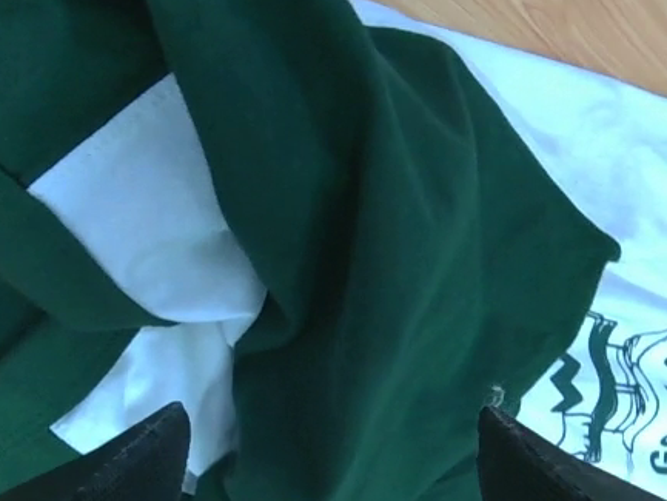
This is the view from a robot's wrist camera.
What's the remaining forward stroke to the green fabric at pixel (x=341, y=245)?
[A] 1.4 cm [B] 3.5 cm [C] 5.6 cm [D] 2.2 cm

C

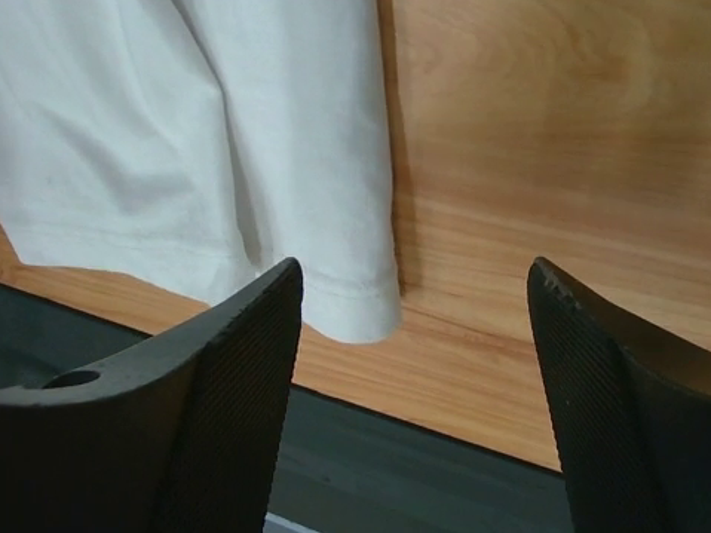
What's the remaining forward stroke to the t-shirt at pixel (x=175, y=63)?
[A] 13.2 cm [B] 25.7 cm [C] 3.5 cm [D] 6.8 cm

D

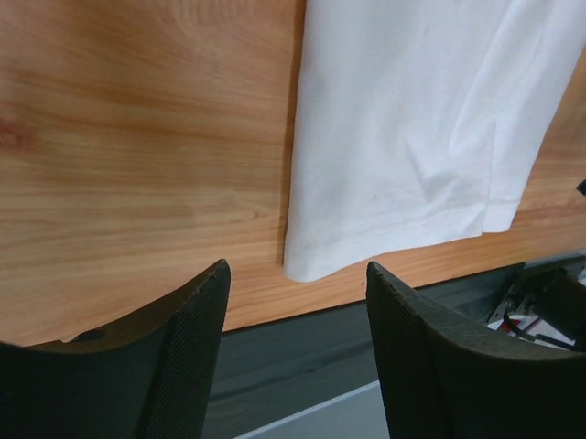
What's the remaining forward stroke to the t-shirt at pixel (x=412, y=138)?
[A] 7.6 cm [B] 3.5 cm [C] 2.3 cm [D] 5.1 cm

A

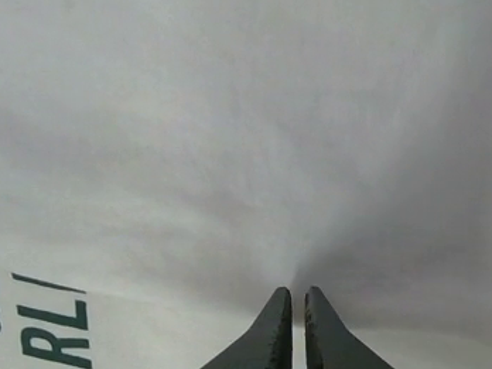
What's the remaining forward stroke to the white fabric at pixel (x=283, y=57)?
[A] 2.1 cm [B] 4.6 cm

B

